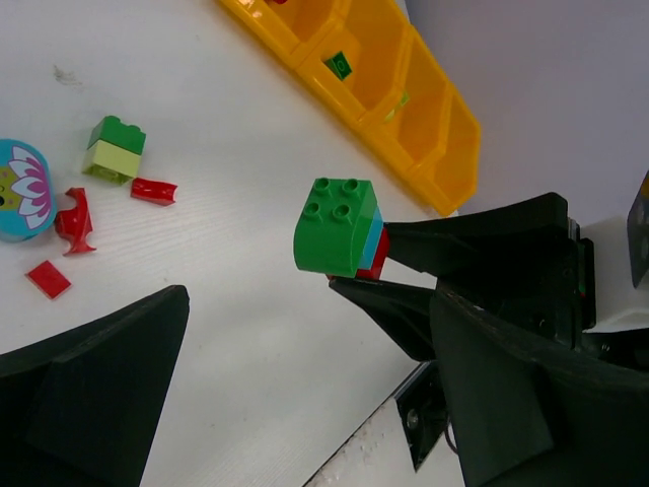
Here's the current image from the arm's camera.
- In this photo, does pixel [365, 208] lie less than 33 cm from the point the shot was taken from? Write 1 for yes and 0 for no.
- 1
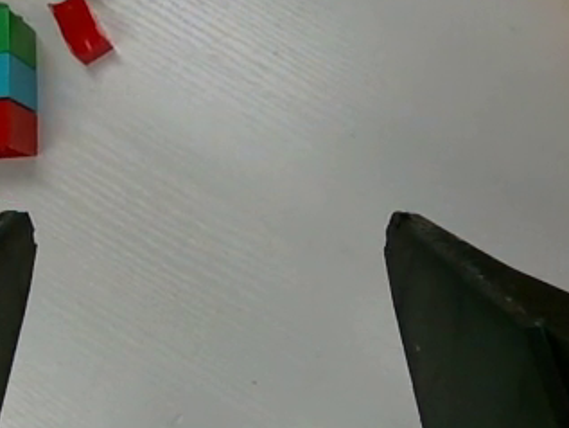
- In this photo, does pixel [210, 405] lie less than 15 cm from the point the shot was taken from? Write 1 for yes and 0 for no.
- 0
